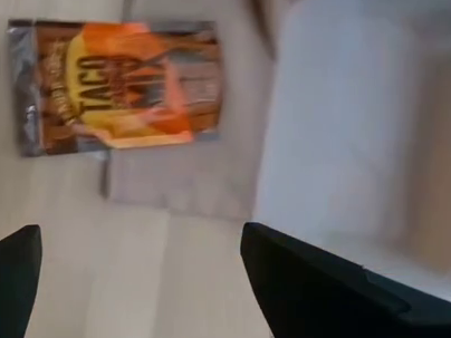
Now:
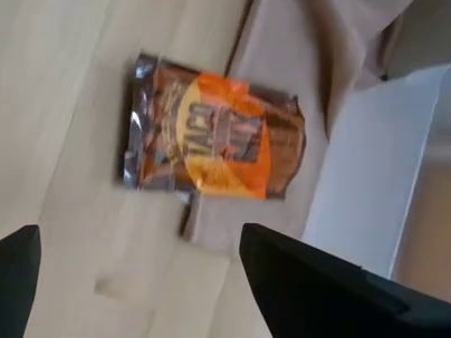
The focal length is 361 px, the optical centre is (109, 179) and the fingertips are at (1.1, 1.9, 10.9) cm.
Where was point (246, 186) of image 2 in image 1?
[164, 132]
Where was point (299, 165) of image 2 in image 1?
[229, 97]
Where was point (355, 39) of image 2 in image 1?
out of view
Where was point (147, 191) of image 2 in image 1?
[56, 155]
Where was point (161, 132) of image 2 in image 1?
[52, 95]
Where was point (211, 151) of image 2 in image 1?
[111, 103]
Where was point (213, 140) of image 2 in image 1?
[111, 91]
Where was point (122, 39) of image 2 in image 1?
out of view
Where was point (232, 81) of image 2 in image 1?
[128, 24]
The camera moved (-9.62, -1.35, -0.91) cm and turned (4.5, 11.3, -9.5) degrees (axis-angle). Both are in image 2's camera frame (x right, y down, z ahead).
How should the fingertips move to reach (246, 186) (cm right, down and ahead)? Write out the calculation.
In image 1: (164, 132)
Lens distortion: small
Corrected for the turn = (164, 132) rotated by (-4.5, -11.3, 9.5) degrees = (97, 165)
Disparity in x = 97 - 246 = -149 px
Pixels from centre = 97 - 109 = -12 px
Depth = (focal length × move right - pixels from centre × move ahead) / disparity = (361 × (-9.62) - (-12) × (-0.91)) / (-149) = (-3472.82 - 10.92) / (-149) = -3483.74 / (-149) = 23.4 cm
Right of the camera = (x - centre x) × depth / focal length = (246 - 109) × 23.4 / 361 = 8.9 cm
Down from the camera = (y - centre y) × depth / focal length = (186 - 179) × 23.4 / 361 = 0.5 cm
From the fingertips = (right, down, depth) - fingertips = (8.9, 0.5, 23.4) - (1.1, 1.9, 10.9) = (7.8, -1.4, 12.5) cm
Between the fingers? no
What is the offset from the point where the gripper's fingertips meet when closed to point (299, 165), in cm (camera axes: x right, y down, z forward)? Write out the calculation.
In image 1: (229, 97)
Lens distortion: small
Corrected for the turn = (229, 97) rotated by (-4.5, -11.3, 9.5) degrees = (162, 143)
Disparity in x = 162 - 299 = -137 px
Pixels from centre = 162 - 109 = 53 px
Depth = (focal length × move right - pixels from centre × move ahead) / disparity = (361 × (-9.62) - 53 × (-0.91)) / (-137) = (-3472.82 - (-48.23)) / (-137) = -3424.59 / (-137) = 25.0 cm
Right of the camera = (x - centre x) × depth / focal length = (299 - 109) × 25.0 / 361 = 13.2 cm
Down from the camera = (y - centre y) × depth / focal length = (165 - 179) × 25.0 / 361 = -1.0 cm
From the fingertips = (right, down, depth) - fingertips = (13.2, -1.0, 25.0) - (1.1, 1.9, 10.9) = (12.1, -2.9, 14.1) cm
Between the fingers? no
